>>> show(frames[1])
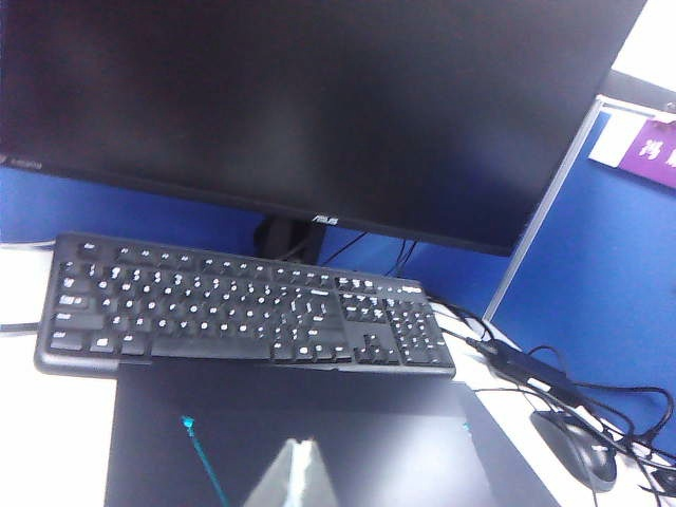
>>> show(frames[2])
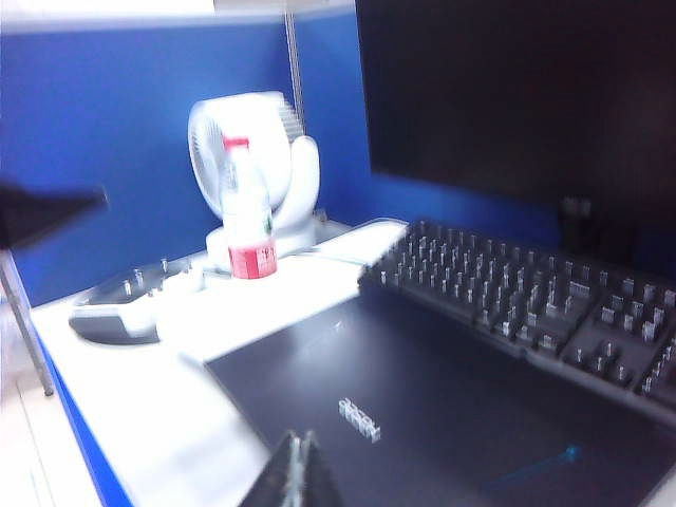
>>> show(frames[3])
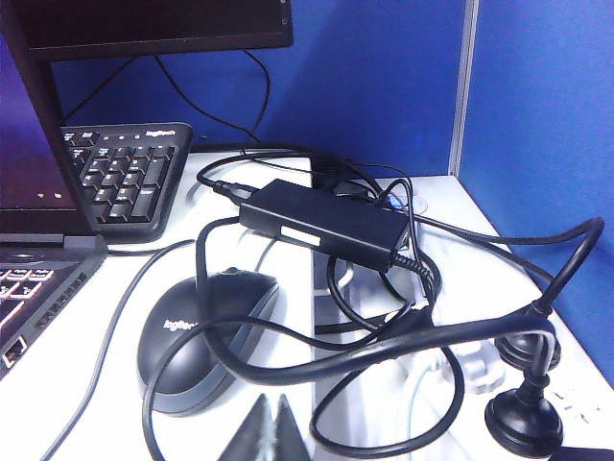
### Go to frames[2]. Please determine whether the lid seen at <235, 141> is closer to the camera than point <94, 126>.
yes

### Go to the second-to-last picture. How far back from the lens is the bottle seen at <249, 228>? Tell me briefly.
It's roughly 605 mm from the lens.

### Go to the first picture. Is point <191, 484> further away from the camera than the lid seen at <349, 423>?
no

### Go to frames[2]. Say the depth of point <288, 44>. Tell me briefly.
1004 mm.

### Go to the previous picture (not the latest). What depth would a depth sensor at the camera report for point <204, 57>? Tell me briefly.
It's roughly 898 mm from the lens.

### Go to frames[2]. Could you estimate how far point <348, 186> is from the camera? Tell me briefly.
Estimated at 1012 mm.

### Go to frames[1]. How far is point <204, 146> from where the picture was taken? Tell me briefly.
Estimated at 442 mm.

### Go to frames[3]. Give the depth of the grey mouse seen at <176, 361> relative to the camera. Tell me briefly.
The depth is 209 mm.

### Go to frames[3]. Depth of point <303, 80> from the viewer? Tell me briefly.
Roughly 549 mm from the viewpoint.

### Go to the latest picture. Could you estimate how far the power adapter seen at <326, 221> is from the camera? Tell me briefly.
About 341 mm from the camera.

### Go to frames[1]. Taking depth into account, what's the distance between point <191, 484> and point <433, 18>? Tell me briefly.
I get 443 mm.

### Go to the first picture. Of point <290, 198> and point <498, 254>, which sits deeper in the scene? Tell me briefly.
Point <498, 254> lies farther out.

